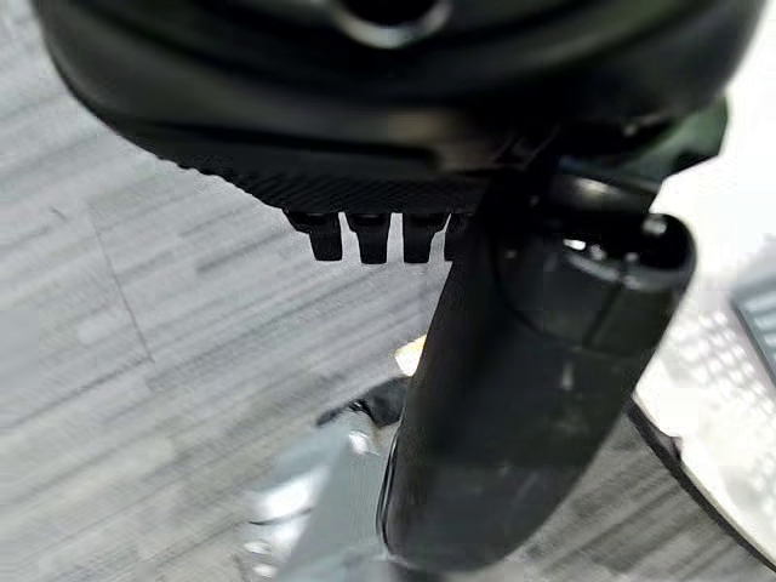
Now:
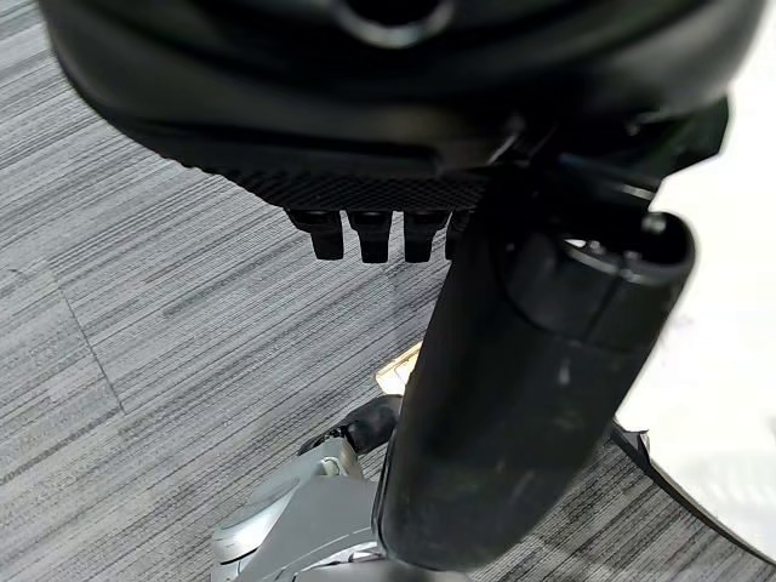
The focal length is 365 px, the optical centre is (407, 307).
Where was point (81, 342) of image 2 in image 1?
[115, 289]
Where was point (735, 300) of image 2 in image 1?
out of view
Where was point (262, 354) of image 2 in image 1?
[288, 321]
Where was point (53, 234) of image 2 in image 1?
[94, 180]
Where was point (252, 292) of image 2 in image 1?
[283, 259]
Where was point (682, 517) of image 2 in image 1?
[689, 529]
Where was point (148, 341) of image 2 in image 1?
[179, 295]
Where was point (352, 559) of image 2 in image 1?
hidden
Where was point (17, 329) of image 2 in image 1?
[53, 270]
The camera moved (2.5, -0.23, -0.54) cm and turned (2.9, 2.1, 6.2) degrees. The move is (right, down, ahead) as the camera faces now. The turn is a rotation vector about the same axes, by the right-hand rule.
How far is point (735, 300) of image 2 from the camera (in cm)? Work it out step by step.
Match in image 1: out of view, so can't triangulate
Estimated depth ≈ 28.2 cm
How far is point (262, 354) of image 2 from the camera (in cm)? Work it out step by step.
Match in image 1: (288, 321)
Lens distortion: small
With the camera's turn undone = (288, 321) rotated by (-2.9, -2.1, -6.2) degrees = (276, 354)
Parallax in x = 276 - 262 = 14 px
Pixels from centre = 276 - 407 = -131 px
Depth = (focal length × move right - pixels from centre × move ahead) / parallax = (365 × 2.5 - (-131) × (-0.54)) / 14 = (912.5 - 70.74) / 14 = 841.76 / 14 = 60.1 cm
